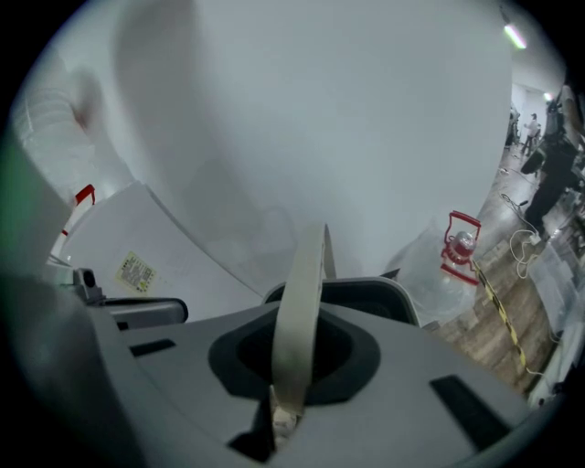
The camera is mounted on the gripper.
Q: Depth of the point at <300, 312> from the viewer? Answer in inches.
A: approx. 3.1 in
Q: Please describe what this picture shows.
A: A fisheye view from a grey gripper device shows a large white surface, transparent bags with red handles, and a room with a wood-look floor and people in the background at the right.
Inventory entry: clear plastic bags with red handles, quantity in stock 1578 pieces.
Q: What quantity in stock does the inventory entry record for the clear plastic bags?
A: The inventory entry records 1578 pieces in stock.
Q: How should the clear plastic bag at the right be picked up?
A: It should be lifted gently by its red handle so that the thin plastic does not tear.
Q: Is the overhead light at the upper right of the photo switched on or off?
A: Switched on
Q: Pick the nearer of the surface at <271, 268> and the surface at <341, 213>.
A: the surface at <341, 213>
